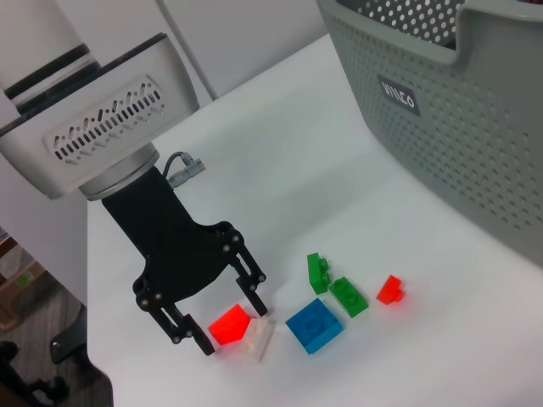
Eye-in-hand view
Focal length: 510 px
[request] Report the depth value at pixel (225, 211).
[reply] 552mm
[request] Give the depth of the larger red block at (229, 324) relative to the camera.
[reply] 409mm
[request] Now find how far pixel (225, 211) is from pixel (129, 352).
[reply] 172mm
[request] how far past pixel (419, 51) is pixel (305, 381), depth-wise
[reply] 63mm
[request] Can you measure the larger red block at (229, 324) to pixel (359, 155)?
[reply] 220mm
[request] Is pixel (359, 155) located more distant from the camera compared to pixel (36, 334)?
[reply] No
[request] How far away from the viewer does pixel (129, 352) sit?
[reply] 459mm
